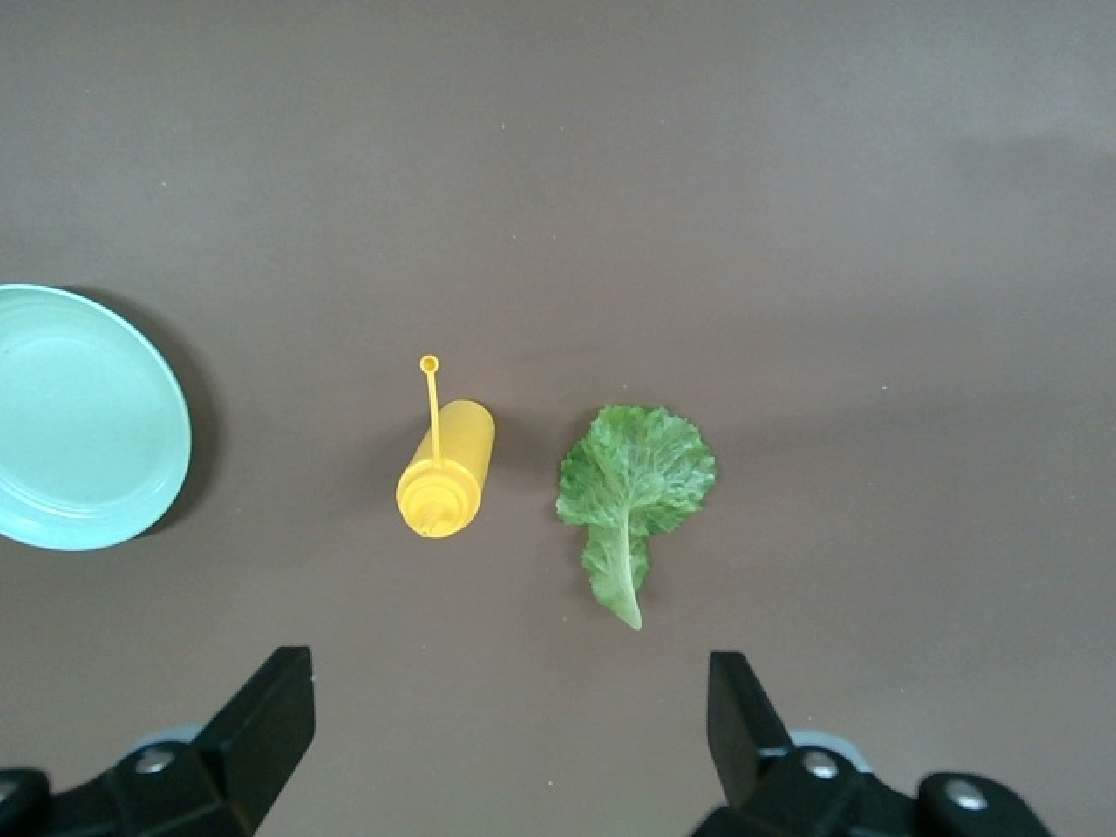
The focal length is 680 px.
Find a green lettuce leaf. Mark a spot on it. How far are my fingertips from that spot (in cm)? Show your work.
Where the fingertips would meet: pixel (517, 667), depth ≈ 16.4 cm
Green lettuce leaf: pixel (640, 471), depth ≈ 51.3 cm
Ahead = object depth − fingertip depth = 51.3 − 16.4 = 34.9 cm
Right of the fingertips ≈ 7.0 cm
Down from the fingertips ≈ -2.2 cm
Total distance = √(ahead² + right² + down²) = √(34.9² + 7.0² + (-2.2)²) = 35.7 cm
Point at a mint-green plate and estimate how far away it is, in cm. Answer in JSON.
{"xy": [95, 419], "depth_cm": 50.1}
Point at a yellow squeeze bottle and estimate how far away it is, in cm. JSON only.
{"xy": [440, 489], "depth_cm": 37.0}
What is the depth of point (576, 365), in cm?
50.5
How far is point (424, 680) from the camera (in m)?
0.577
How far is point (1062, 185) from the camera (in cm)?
47.9
